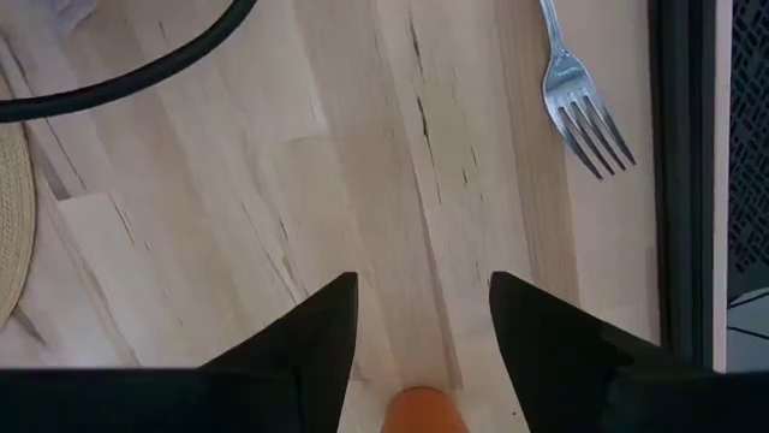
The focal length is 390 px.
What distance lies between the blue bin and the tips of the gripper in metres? I don't see a blue bin.
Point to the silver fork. (580, 111)
